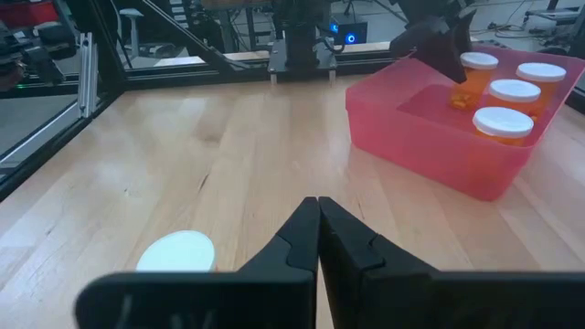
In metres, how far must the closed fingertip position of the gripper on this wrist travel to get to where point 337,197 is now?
0.20

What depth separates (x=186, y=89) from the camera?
22.45 inches

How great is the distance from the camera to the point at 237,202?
303 millimetres

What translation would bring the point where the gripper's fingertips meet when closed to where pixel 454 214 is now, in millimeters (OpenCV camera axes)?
(141, 28, 164)

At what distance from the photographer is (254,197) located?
0.31 metres

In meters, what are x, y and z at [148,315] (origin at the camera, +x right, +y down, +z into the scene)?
(-0.017, 0.018, 0.034)

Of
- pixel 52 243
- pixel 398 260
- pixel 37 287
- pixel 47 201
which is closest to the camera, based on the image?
pixel 398 260

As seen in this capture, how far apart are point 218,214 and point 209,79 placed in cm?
36.5

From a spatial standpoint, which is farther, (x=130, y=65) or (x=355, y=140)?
(x=130, y=65)

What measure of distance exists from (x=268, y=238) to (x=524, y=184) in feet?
0.87

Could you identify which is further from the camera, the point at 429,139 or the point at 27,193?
the point at 27,193

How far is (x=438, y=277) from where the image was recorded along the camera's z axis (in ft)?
0.12

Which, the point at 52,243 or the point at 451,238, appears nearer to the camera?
the point at 451,238

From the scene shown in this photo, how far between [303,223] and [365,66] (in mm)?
548

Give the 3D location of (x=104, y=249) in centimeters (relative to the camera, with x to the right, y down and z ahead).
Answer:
(-16.8, 7.7, 26.3)

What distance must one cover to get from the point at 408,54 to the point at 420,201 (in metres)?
0.21

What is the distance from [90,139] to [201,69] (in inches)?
9.62

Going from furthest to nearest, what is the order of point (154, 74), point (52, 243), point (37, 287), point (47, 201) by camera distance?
point (154, 74) > point (47, 201) > point (52, 243) > point (37, 287)

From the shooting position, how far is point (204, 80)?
57.6 cm

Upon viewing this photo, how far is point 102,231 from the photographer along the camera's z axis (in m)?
0.28

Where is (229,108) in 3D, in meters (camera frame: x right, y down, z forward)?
(-0.102, -0.092, 0.488)

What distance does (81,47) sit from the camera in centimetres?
50.9

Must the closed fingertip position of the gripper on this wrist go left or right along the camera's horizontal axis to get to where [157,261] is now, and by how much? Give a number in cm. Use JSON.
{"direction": "left", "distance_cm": 8.8}

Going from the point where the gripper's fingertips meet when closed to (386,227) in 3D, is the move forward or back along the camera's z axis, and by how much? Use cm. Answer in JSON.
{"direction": "forward", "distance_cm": 15.7}

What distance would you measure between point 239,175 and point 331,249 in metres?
0.27

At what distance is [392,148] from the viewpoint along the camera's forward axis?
327 mm

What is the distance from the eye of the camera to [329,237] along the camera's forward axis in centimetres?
8.4
